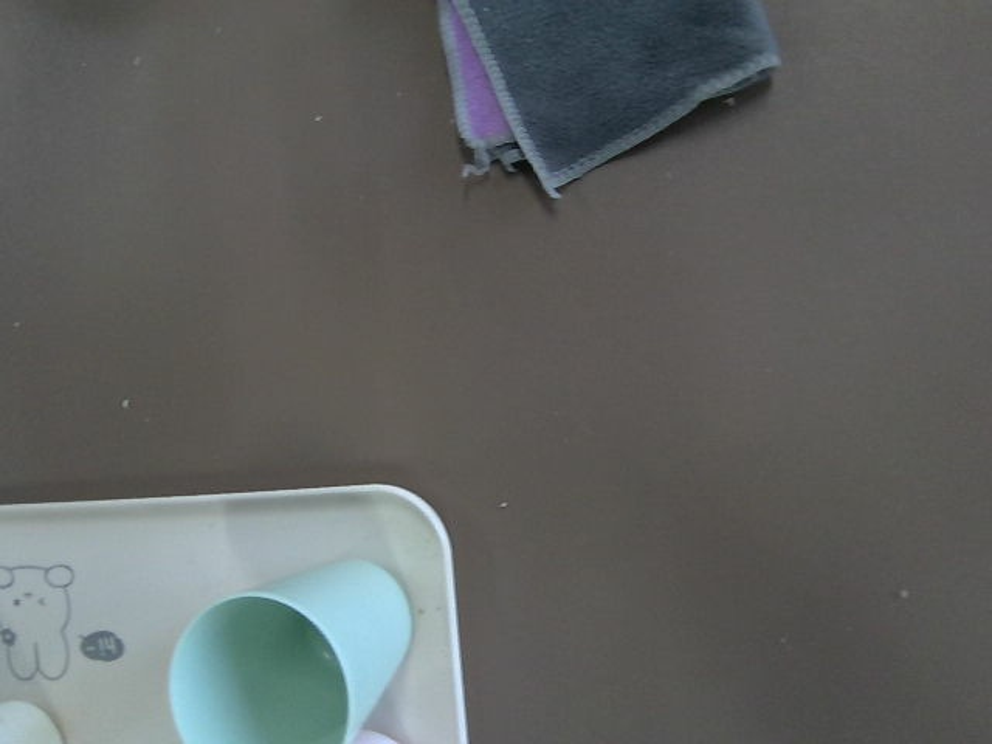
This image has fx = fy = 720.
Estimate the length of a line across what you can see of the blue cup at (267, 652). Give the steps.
Real size ≈ 9.4 cm
Endpoints: (175, 652), (405, 652)
Size in pixels = 405 - 175 = 230 px
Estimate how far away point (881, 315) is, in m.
0.28
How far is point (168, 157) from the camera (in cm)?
36.2
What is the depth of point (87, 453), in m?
0.38
